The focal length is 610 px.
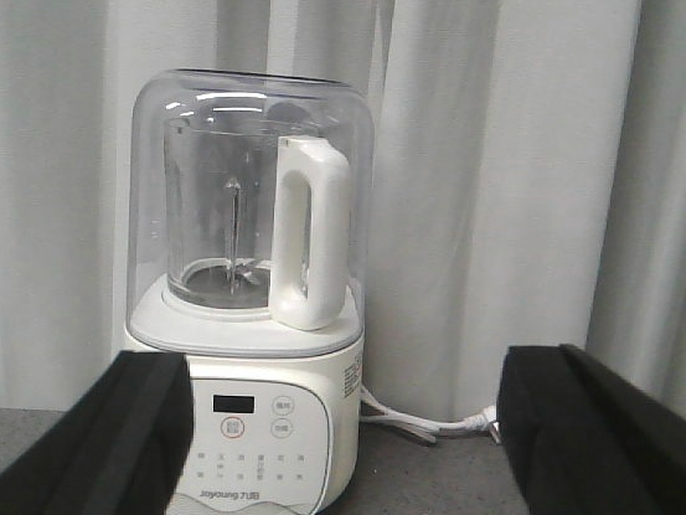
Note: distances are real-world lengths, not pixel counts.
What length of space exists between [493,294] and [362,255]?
210 mm

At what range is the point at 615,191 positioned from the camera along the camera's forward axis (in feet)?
2.110

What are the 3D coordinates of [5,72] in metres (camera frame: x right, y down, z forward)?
(-0.309, -0.170, 0.564)

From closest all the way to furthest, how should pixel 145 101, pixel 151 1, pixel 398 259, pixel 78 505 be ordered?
pixel 78 505 < pixel 145 101 < pixel 151 1 < pixel 398 259

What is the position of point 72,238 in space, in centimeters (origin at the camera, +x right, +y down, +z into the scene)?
(-27.5, -1.9, 63.2)

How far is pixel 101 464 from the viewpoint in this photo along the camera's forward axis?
0.080 metres

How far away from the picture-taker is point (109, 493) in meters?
0.075

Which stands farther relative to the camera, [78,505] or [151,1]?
[151,1]

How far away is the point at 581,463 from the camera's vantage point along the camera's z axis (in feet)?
0.260

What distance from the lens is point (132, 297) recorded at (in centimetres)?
52.6

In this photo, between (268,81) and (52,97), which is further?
(52,97)

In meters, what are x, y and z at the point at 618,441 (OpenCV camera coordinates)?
(0.037, 0.025, 0.084)

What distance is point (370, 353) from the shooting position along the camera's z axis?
670 mm

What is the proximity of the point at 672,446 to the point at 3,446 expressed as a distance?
0.666m

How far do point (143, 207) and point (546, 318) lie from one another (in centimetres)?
42.3

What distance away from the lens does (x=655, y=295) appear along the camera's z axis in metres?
0.659

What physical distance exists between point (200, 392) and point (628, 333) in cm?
46.9

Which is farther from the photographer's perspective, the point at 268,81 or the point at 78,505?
the point at 268,81

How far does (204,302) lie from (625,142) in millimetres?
448

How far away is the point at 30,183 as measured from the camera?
60.1cm

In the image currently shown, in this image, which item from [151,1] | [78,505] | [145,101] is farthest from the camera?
[151,1]

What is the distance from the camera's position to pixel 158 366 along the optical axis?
0.337ft

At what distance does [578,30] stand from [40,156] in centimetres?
53.1
